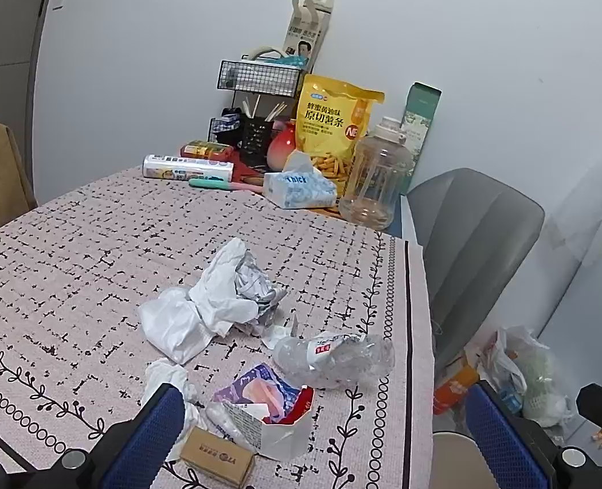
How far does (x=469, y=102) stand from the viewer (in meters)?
0.97

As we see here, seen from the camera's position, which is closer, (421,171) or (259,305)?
(259,305)

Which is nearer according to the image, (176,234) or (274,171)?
(176,234)

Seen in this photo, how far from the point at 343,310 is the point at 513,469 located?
0.37 m

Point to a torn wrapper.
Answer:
(266,402)

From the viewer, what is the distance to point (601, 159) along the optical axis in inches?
34.37

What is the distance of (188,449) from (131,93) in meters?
1.44

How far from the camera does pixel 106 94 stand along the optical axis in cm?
126.5

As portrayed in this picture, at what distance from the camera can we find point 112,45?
117.3 cm

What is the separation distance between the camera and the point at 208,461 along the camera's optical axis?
0.19 metres

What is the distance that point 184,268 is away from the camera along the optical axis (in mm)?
446

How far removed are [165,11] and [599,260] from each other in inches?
71.55

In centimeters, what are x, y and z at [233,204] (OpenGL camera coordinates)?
(-13.0, 7.8, -66.6)

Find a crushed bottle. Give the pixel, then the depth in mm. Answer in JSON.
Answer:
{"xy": [335, 359], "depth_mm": 261}

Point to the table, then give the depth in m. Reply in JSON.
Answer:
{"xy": [37, 264], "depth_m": 0.376}

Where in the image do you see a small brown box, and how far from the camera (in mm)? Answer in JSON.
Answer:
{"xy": [218, 459], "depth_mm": 195}

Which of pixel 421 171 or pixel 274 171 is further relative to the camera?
pixel 421 171

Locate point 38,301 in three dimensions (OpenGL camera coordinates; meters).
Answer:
(-0.303, -0.054, -0.319)

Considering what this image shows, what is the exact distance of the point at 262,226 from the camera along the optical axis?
0.61 m

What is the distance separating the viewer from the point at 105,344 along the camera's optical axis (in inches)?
11.71

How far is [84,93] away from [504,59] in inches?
65.77
